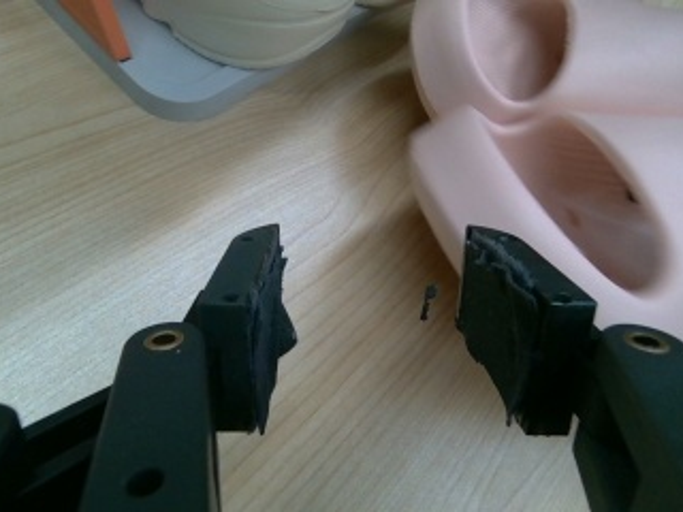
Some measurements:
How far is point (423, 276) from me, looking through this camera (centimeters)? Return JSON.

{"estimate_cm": 20.7}

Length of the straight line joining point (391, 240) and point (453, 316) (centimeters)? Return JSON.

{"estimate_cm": 4.3}

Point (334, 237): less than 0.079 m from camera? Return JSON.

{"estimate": false}

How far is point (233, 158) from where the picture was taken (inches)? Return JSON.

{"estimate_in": 7.6}

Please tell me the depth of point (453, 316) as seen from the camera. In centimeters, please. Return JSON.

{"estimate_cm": 20.4}

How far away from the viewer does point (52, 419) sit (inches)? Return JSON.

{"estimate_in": 2.6}

